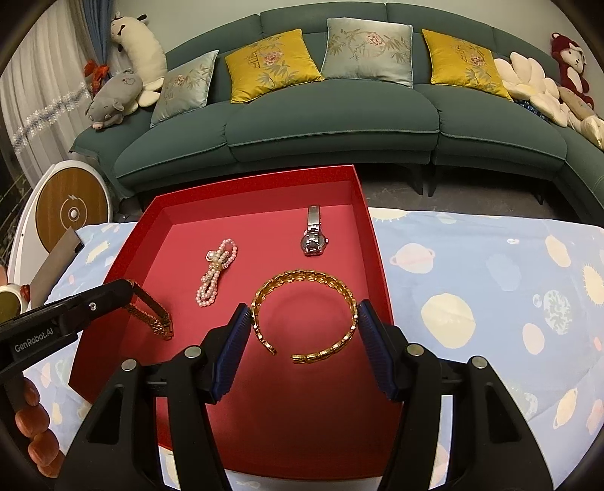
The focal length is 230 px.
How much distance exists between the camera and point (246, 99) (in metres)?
0.857

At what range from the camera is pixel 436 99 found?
583mm

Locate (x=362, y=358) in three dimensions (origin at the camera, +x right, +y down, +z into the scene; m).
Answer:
(0.041, 0.076, 0.140)

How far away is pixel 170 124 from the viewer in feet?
2.779

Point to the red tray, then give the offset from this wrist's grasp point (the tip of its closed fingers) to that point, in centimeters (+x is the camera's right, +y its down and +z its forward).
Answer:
(372,242), offset (4.6, -3.8, 2.1)

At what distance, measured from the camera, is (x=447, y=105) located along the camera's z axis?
55.0 cm

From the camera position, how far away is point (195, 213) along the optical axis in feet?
0.871

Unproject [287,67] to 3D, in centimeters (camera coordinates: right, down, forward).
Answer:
(-6.3, -77.7, 80.1)

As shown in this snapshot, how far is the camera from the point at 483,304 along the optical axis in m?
0.143

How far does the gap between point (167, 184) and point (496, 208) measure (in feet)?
4.689

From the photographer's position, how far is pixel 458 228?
0.650 ft

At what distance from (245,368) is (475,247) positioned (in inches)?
8.95

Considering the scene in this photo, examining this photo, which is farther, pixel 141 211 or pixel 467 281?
pixel 141 211

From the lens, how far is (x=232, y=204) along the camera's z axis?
25.6 cm

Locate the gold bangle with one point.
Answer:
(304, 276)

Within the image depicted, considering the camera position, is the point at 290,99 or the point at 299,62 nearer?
the point at 290,99

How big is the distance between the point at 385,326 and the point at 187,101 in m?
1.268

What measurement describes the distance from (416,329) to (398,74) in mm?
1033

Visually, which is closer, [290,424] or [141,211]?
[290,424]
